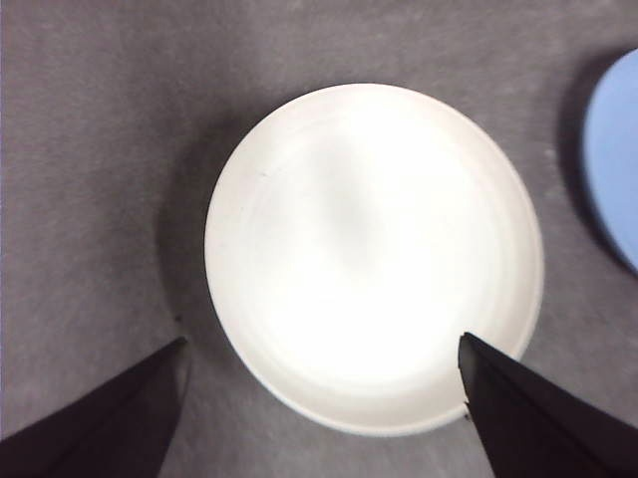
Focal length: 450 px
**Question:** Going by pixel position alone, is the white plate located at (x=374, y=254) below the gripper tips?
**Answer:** no

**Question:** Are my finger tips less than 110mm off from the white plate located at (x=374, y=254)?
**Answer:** no

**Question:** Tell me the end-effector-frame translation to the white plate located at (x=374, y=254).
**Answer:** right: 30mm / down: 39mm / forward: 163mm

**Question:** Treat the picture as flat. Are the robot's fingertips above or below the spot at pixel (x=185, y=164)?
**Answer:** below

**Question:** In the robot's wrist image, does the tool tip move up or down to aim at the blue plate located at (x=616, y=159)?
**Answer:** up

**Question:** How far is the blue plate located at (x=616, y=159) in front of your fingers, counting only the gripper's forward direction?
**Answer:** 222mm

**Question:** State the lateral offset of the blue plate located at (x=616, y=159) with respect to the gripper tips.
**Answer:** right: 208mm

